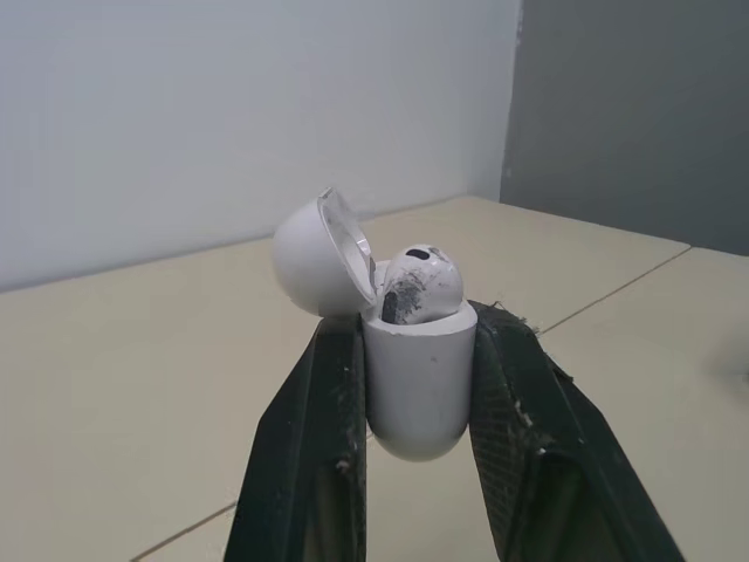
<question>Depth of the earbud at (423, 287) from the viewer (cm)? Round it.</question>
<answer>8</answer>
